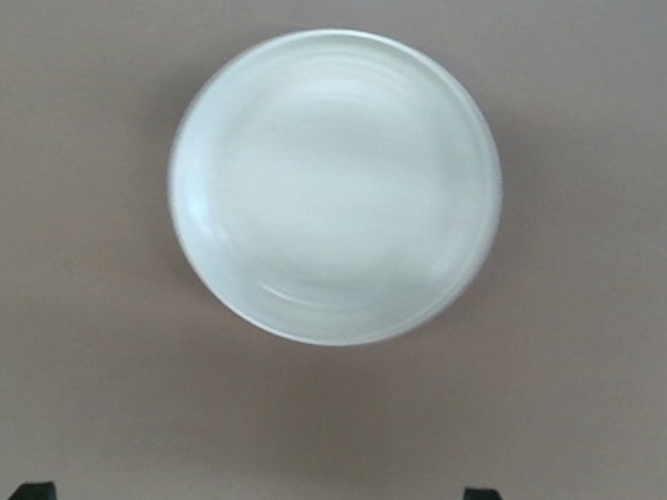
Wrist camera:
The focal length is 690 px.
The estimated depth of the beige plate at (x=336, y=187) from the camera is 0.435 m.
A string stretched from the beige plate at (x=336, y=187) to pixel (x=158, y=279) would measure 0.139 m.
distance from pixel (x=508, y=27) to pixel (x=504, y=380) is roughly 0.235 m
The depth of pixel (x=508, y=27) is 0.404 m.
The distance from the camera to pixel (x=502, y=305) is 0.462 m.
